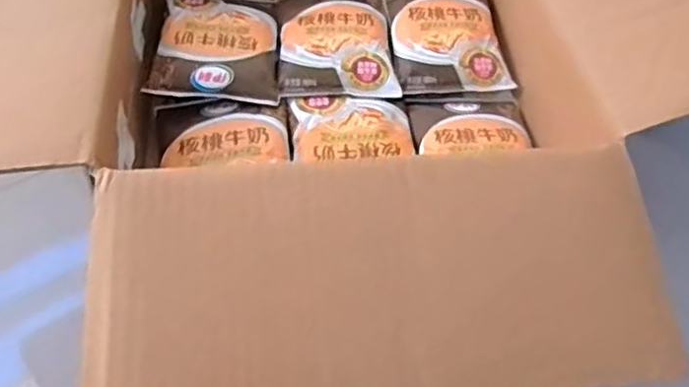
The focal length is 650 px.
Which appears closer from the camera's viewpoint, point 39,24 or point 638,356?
point 638,356

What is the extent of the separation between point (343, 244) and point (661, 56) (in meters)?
0.240

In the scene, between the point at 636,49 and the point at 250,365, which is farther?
the point at 636,49

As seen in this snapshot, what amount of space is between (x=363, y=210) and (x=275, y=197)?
48 millimetres

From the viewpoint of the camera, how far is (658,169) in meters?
0.520

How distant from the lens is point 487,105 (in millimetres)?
531

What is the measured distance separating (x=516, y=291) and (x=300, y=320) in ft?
0.375

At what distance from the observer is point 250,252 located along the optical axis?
1.119ft

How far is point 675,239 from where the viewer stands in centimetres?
48.1

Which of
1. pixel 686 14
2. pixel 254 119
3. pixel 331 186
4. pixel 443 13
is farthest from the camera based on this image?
pixel 443 13

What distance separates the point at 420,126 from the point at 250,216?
20.5cm

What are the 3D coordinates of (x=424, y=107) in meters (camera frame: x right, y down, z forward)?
(0.065, -0.069, 0.521)

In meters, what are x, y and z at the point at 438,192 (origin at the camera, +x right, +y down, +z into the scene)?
(0.052, -0.001, 0.361)

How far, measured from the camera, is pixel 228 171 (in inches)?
14.12

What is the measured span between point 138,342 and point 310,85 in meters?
0.255

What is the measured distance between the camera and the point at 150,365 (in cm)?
31.8

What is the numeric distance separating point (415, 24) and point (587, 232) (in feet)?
0.834

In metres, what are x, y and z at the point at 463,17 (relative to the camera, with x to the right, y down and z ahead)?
(0.103, -0.152, 0.550)

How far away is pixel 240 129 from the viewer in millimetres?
480

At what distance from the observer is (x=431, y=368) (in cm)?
32.7

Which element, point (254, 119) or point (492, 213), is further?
point (254, 119)

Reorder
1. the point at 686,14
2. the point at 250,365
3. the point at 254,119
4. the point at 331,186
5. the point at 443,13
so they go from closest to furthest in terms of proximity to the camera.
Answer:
the point at 250,365 → the point at 331,186 → the point at 686,14 → the point at 254,119 → the point at 443,13

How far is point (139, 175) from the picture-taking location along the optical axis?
35.0 centimetres
